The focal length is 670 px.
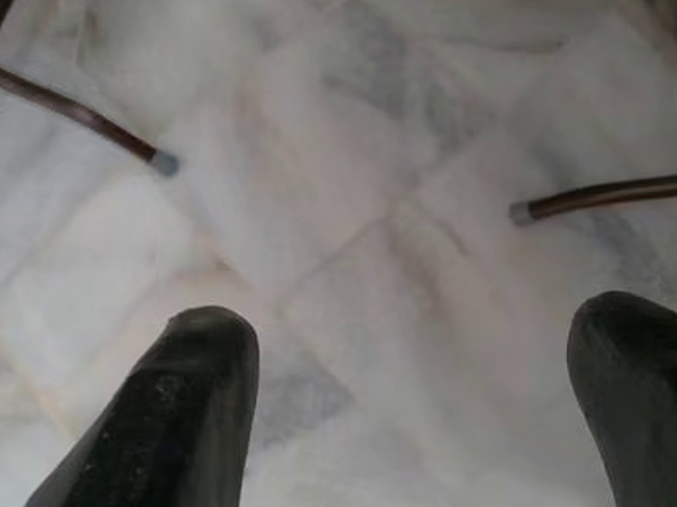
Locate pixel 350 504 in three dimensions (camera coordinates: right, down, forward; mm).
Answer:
(12, 251, 653)

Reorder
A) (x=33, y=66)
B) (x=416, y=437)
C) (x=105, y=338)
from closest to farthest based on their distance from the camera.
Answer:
(x=416, y=437), (x=105, y=338), (x=33, y=66)

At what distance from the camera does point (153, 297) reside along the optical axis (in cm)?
76.7

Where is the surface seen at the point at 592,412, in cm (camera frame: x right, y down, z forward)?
(3.7, 2.3, 9.4)

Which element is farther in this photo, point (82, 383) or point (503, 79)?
point (503, 79)

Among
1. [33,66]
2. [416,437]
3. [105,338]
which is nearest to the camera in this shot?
[416,437]

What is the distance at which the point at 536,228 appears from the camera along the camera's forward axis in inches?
29.36

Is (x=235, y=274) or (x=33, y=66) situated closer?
(x=235, y=274)

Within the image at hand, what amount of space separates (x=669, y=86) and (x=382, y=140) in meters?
0.362

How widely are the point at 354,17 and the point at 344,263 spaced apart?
34.1 centimetres

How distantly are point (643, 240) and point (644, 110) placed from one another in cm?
17.8

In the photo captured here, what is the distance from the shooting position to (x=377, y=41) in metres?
0.865

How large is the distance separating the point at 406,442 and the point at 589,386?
0.599 metres

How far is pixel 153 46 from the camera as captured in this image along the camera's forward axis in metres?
0.900

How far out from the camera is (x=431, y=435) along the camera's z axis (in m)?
0.667

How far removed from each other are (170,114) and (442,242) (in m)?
0.381

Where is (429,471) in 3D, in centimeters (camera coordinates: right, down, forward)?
(9.1, 21.9, 65.4)

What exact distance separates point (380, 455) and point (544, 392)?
180 millimetres

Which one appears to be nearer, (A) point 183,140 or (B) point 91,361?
(B) point 91,361

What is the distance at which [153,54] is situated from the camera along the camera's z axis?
895mm

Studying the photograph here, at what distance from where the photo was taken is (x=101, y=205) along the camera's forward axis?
824 millimetres

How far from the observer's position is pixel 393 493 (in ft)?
2.135

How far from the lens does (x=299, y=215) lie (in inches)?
30.81
